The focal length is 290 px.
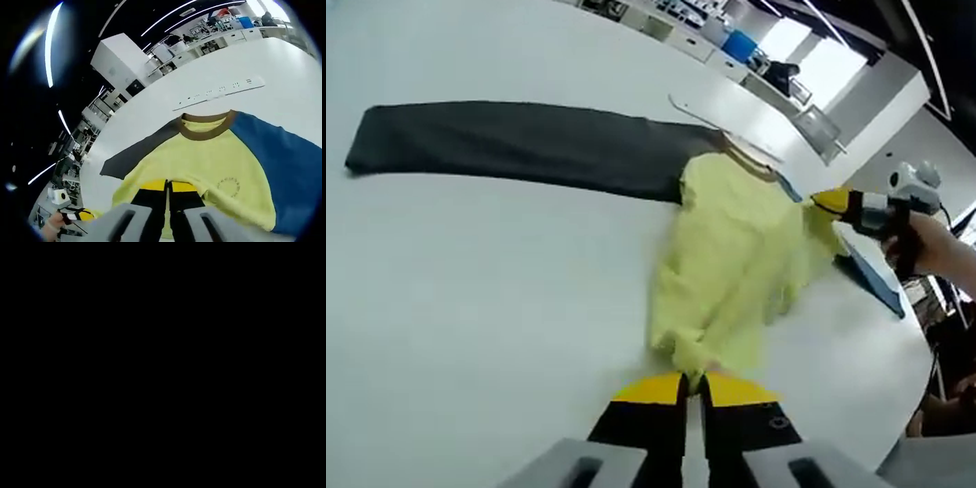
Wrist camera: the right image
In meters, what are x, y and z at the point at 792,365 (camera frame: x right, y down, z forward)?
(0.117, 0.104, 0.210)

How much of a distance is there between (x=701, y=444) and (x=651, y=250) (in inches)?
5.46

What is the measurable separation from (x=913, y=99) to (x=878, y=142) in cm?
98.5

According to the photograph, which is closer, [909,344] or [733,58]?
[909,344]

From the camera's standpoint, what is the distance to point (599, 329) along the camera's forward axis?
0.158m

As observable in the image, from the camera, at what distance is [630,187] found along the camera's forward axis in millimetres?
247

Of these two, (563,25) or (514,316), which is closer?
(514,316)

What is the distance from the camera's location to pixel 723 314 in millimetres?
199

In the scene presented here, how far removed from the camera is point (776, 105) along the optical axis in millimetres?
2533

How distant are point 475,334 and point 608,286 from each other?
86 mm

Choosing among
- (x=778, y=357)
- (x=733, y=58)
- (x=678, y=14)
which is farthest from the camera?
(x=678, y=14)

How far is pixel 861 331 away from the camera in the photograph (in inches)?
12.29

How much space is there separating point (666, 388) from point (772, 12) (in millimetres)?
8129

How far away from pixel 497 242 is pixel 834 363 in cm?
31.8

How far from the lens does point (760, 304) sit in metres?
0.221

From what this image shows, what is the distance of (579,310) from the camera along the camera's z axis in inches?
6.27

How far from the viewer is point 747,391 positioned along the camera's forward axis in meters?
0.091

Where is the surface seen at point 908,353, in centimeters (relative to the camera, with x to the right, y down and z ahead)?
(49.6, 21.8, 37.0)

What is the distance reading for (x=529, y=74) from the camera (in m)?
0.294

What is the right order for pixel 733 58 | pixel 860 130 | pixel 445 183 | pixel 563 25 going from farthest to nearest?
pixel 860 130 > pixel 733 58 > pixel 563 25 > pixel 445 183

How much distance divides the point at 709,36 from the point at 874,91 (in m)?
2.764

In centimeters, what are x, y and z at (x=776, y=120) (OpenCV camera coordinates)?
(42.2, -43.4, 87.7)

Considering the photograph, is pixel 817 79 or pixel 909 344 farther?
pixel 817 79
